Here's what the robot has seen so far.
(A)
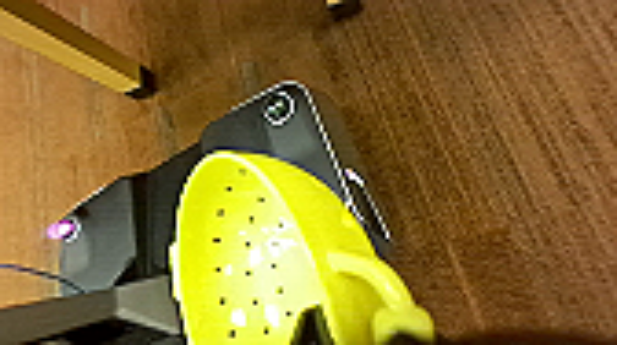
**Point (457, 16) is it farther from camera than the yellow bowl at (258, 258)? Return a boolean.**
true

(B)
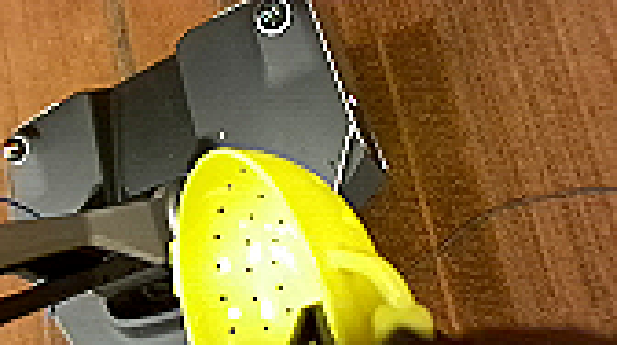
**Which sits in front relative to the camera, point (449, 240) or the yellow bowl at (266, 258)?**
yellow bowl at (266, 258)

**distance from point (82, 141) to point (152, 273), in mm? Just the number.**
320

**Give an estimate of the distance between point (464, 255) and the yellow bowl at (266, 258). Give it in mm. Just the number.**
589

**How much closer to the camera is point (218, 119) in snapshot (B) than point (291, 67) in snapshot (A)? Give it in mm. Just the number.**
397

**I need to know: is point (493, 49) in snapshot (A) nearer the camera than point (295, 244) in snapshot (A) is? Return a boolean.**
false

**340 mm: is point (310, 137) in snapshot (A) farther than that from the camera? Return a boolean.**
true

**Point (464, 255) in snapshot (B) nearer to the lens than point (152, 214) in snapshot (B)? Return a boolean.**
false

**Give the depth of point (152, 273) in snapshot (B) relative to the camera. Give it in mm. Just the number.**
395

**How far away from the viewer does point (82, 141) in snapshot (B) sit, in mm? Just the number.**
571

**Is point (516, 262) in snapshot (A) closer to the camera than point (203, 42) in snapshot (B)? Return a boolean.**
false

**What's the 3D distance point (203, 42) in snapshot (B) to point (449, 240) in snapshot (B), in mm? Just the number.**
586

